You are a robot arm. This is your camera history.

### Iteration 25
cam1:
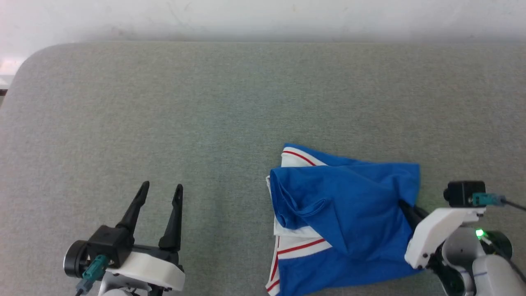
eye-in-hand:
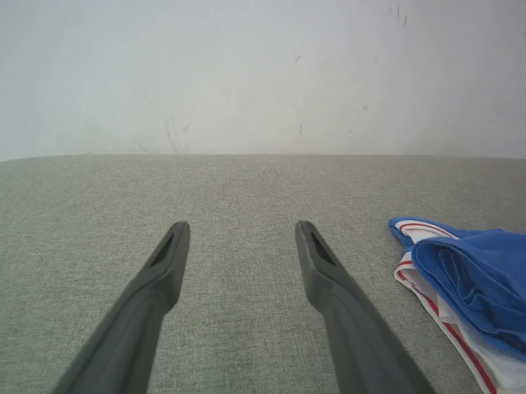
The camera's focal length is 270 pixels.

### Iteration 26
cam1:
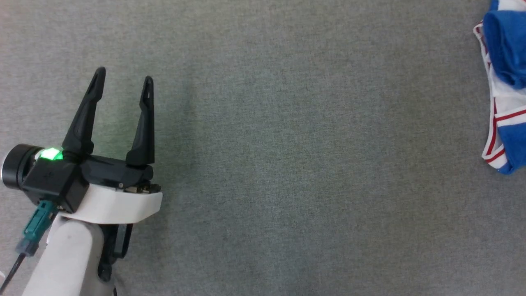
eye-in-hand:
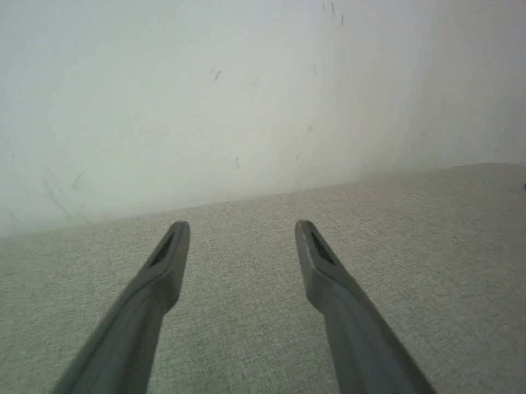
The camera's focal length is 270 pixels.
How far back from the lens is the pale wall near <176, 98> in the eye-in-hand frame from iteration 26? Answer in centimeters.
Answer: About 35.9 centimeters from the camera.
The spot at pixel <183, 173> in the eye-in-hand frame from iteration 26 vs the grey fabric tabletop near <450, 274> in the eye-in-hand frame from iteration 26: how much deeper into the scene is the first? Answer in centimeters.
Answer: Depth difference is 21.4 centimeters.
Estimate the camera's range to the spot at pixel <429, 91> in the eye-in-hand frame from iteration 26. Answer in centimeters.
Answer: Depth: 50.3 centimeters.
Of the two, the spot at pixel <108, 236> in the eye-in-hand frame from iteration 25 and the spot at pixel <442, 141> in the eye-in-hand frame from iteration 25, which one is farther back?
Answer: It's the spot at pixel <442, 141> in the eye-in-hand frame from iteration 25.
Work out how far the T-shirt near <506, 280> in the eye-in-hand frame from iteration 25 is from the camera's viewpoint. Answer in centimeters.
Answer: Roughly 18.1 centimeters from the viewpoint.
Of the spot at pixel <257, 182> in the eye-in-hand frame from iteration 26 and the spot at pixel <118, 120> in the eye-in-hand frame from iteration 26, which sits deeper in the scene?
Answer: It's the spot at pixel <257, 182> in the eye-in-hand frame from iteration 26.
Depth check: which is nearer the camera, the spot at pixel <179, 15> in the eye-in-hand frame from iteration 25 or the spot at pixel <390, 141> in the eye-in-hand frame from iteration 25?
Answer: The spot at pixel <179, 15> in the eye-in-hand frame from iteration 25 is the nearer one.
